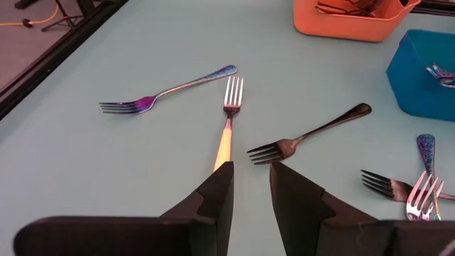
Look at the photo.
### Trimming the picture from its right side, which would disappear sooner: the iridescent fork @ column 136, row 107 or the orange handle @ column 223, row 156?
the orange handle

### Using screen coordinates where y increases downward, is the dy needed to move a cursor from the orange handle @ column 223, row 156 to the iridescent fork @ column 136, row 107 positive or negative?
negative

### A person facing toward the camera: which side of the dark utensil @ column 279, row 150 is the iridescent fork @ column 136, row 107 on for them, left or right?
right

